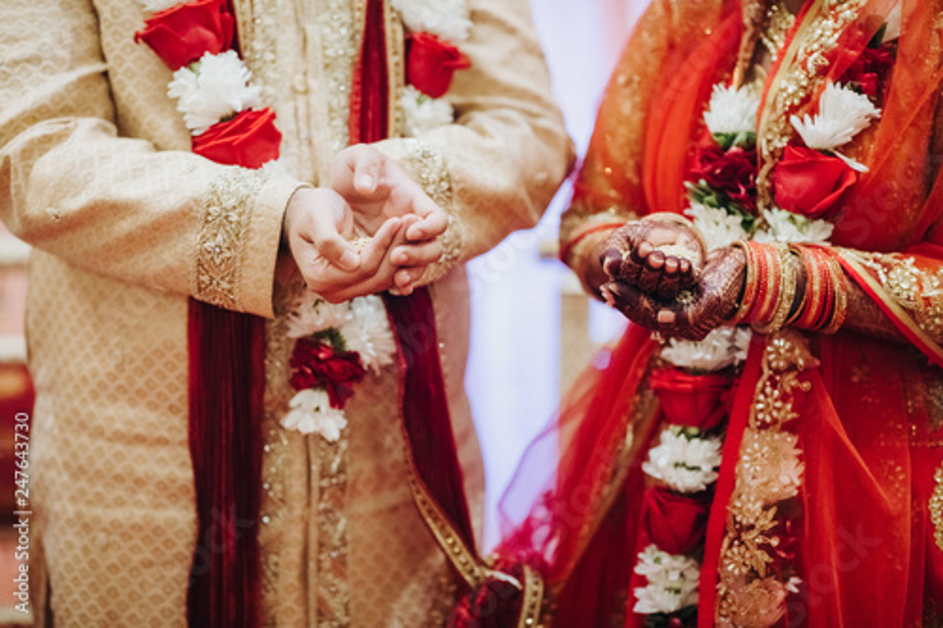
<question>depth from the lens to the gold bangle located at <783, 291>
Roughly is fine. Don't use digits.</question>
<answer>One hundred eight centimetres</answer>
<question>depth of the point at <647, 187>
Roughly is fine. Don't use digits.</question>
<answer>One hundred twenty-four centimetres</answer>
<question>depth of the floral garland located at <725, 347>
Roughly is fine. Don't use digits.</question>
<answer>One hundred eighteen centimetres</answer>
